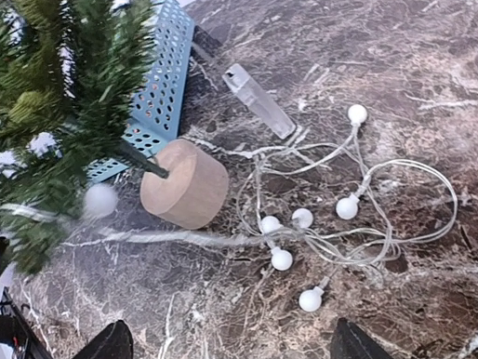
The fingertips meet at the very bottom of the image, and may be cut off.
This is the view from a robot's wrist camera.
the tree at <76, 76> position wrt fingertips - Left 0.094 metres; up 0.070 metres; forward 0.118 metres.
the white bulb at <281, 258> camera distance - 0.230 metres.
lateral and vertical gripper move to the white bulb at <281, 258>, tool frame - Right 0.037 metres; down 0.064 metres.
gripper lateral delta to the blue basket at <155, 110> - Left 0.091 metres.
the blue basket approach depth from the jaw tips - 0.305 metres.
